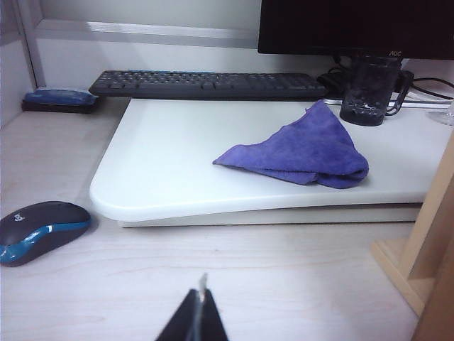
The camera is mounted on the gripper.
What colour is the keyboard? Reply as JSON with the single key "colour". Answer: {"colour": "black"}
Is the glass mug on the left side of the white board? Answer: No, it's on the right.
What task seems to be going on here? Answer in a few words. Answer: Possibly wiping or tidying a desk.
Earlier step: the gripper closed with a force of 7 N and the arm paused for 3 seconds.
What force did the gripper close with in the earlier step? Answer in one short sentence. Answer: The gripper closed with a force of 7 N.
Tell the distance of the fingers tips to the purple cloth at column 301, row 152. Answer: 29.4 cm
